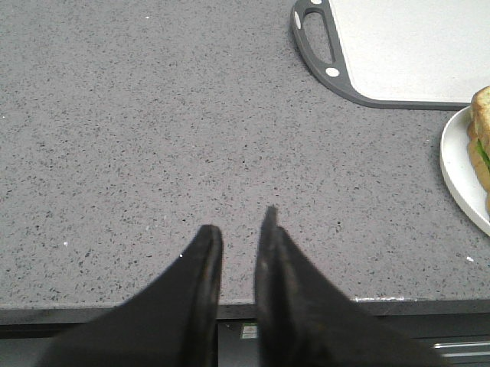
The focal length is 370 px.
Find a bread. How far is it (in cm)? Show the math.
Pixel: (478, 130)
Edge pixels: (478, 91), (478, 180)
Apparent size = 180 − 91 = 89 px
Actual size ≈ 8.2 cm
Distance from the camera = focal length × actual size / apparent size = 370 × 8.2 / 89 = 34.1 cm
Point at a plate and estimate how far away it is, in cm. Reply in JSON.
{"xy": [465, 187], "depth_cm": 33.5}
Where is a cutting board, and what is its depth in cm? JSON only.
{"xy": [416, 53], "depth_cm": 45.1}
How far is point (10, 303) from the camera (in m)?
0.258
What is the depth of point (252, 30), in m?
0.470
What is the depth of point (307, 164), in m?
0.347
